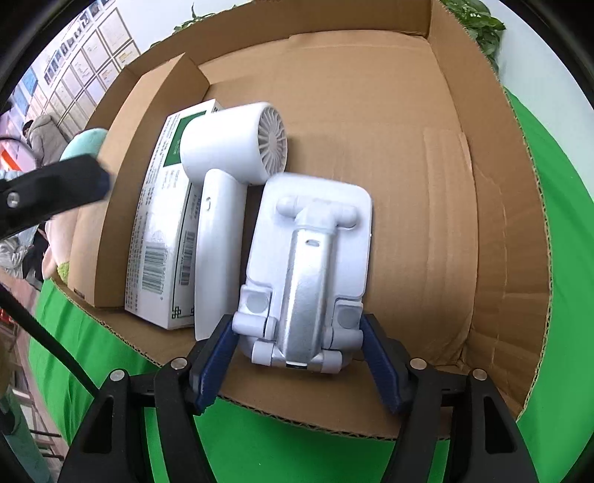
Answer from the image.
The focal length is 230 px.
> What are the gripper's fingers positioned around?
They are on either side of the lower end of a white, folded stand-like object with a silver-grey arm.
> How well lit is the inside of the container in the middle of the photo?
It is brightly and fairly evenly lit, so the items inside are easy to see.
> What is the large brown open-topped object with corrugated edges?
It is an open cardboard box.
> Does the green cloth near (297,453) sit beyond the 68 mm mark from the camera? (yes/no)
yes
> Estimate the extra distance from the camera to the cardboard box near (408,130) compared with the white hair dryer near (230,149).
22 mm
